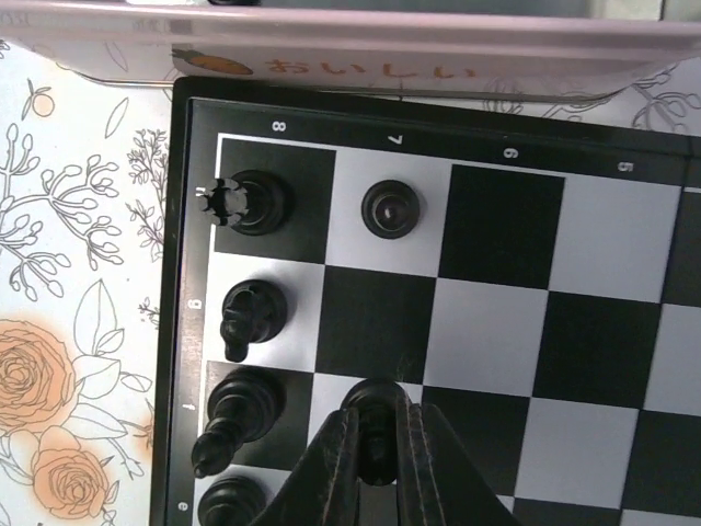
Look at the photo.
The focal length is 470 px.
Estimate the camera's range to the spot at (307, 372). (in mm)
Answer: 137 mm
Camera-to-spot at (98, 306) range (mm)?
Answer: 157 mm
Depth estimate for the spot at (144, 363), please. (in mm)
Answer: 159 mm
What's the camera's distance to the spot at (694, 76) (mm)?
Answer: 134 mm
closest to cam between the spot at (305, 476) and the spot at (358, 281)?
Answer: The spot at (305, 476)
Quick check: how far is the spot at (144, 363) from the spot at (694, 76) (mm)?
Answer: 195 mm
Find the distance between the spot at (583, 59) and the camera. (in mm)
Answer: 98 mm
